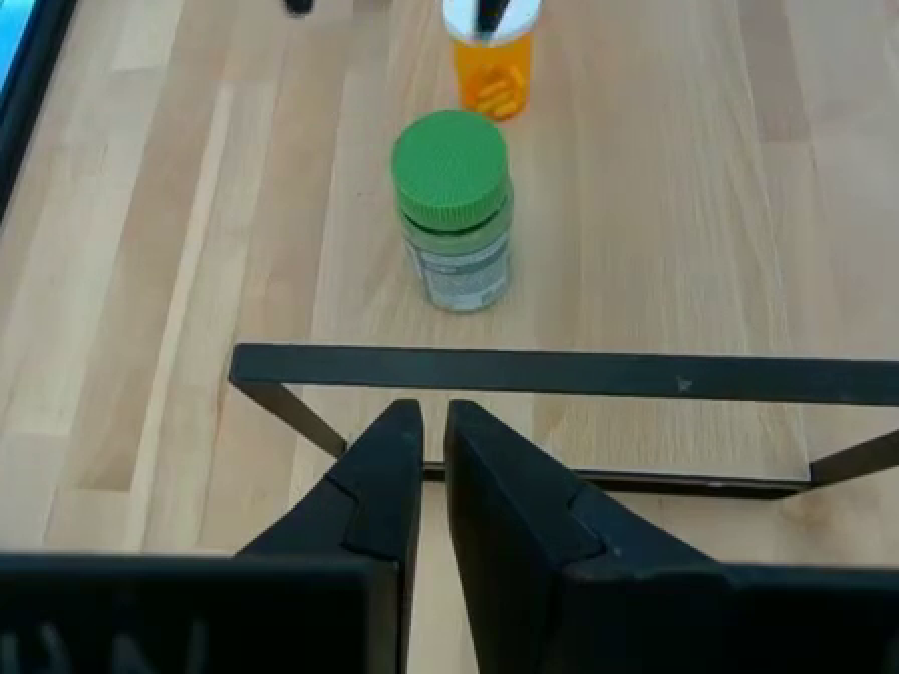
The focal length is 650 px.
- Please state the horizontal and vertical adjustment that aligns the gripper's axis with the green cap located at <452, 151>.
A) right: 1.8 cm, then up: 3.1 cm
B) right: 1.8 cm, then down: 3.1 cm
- A)
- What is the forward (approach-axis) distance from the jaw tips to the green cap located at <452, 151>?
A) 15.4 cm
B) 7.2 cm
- A)
